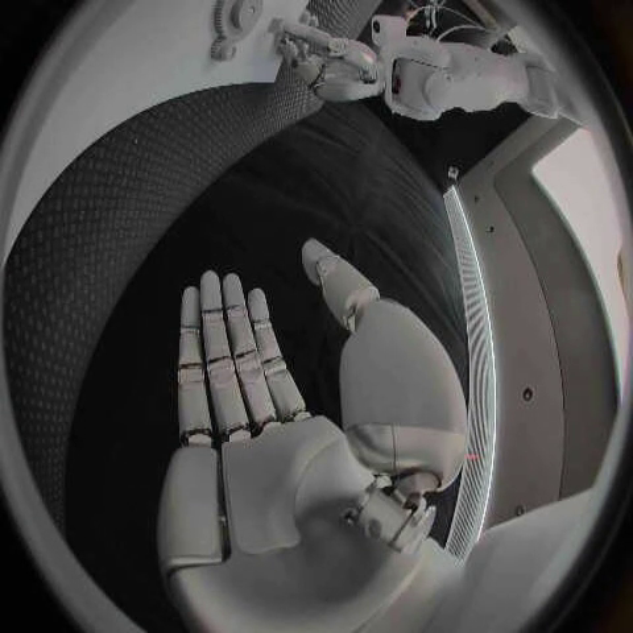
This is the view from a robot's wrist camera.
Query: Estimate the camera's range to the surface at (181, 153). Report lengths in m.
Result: 0.144m.
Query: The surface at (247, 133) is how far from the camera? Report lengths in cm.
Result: 24.7cm.
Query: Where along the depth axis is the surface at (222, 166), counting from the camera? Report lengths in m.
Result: 0.242m.
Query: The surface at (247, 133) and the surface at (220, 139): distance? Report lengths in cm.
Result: 7.7cm.
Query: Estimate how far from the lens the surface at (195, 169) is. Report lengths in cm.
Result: 18.6cm.
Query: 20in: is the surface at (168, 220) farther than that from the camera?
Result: No.
